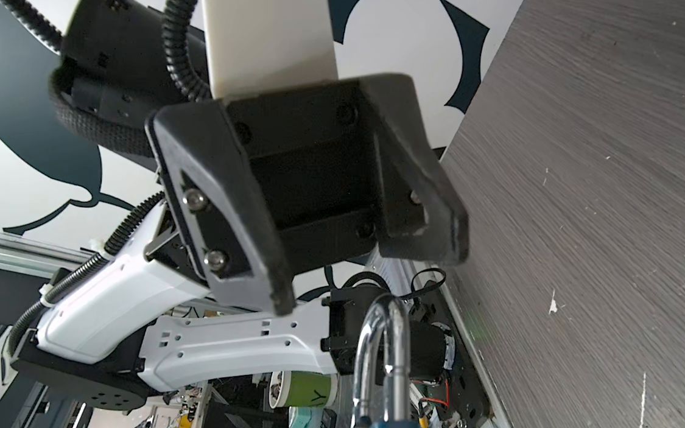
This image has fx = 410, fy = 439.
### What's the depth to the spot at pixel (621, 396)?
about 25.6 cm

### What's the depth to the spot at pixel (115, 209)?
about 68.2 cm

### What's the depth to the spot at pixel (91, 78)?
about 21.3 cm

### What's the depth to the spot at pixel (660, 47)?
about 31.6 cm

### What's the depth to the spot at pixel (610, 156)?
about 32.8 cm

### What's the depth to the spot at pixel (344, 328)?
about 42.1 cm

